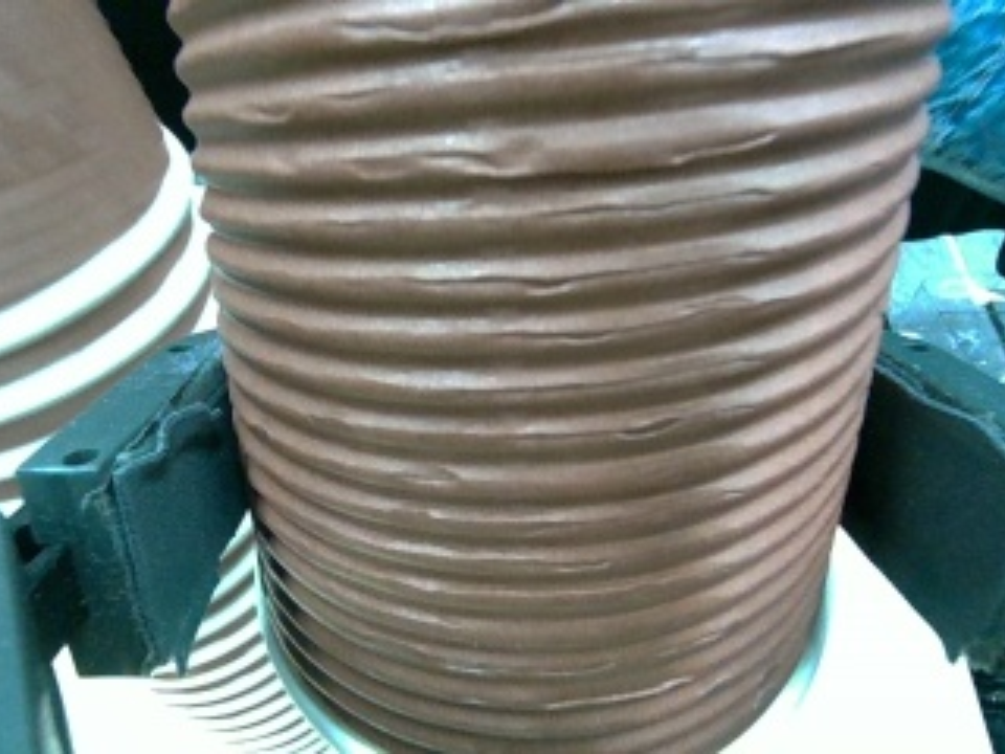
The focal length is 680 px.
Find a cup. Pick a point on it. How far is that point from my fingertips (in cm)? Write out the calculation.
Where the fingertips would meet: at (551, 389), depth ≈ 11.2 cm
Cup: at (563, 315), depth ≈ 5.4 cm
Forward = object depth − fingertip depth = 5.4 − 11.2 = -5.8 cm
Right of the fingertips ≈ -0.4 cm
Down from the fingertips ≈ -0.7 cm
Total distance = √(forward² + right² + down²) = √((-5.8)² + (-0.4)² + (-0.7)²) = 5.9 cm
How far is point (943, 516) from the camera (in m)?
0.078
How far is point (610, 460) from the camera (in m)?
0.059
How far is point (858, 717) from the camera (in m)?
0.302
